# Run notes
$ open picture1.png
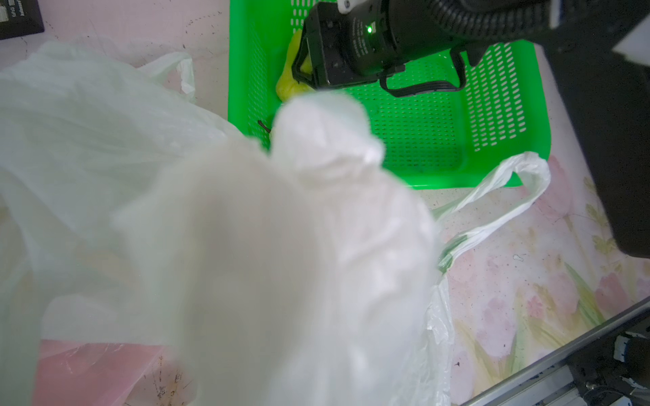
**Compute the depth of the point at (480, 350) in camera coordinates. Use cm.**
The camera is 32.4 cm from the point at (480, 350).

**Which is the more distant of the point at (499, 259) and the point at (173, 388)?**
My answer is the point at (499, 259).

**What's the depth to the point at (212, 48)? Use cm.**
Estimated at 33.3 cm.

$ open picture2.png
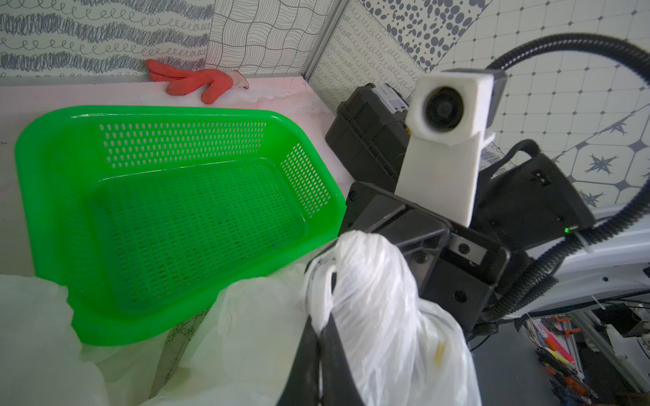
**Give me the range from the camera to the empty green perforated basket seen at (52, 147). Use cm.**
Somewhere near 24.6 cm.

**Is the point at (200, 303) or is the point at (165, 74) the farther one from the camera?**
The point at (165, 74), it's more distant.

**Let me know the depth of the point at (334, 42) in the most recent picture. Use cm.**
Around 76.5 cm.

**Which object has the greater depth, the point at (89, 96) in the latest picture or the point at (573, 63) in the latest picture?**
Farther: the point at (573, 63) in the latest picture

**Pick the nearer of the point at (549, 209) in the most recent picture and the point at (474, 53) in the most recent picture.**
The point at (549, 209) in the most recent picture sits closer.

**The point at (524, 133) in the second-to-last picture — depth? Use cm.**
About 29.5 cm from the camera.

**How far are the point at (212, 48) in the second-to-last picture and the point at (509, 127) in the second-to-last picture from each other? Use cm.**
roughly 43.1 cm

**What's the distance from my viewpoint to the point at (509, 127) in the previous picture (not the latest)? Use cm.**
I'd say 31.0 cm.

